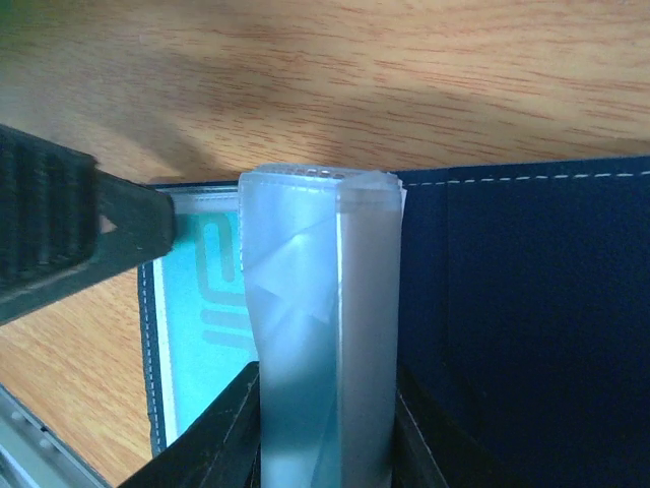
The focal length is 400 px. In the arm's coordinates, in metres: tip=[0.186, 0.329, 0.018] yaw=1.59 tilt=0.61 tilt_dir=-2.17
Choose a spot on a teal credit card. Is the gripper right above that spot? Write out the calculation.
Teal credit card: pixel (206, 345)
Spot straight below the gripper: (324, 382)
Offset right in the image ≈ -0.039 m
Offset up in the image ≈ 0.002 m
Image right, in the arm's axes = (cos(yaw), sin(yaw)) = (cos(1.59), sin(1.59)) = (-0.019, 1.000)
Image up, in the arm's axes = (-sin(yaw), cos(yaw)) = (-1.000, -0.019)
Move = offset right × image right + offset up × image up = -0.039 × (-0.019, 1.000) + 0.002 × (-1.000, -0.019) = (-0.001, -0.039) m
New position = tip + move = (0.186, 0.329) + (-0.001, -0.039) = (0.185, 0.290) m
Length of the move = √((-0.001)² + (-0.039)²) = 0.039 m
Lined up (within 0.02 m)? 0.039 ≥ 0.02, so no
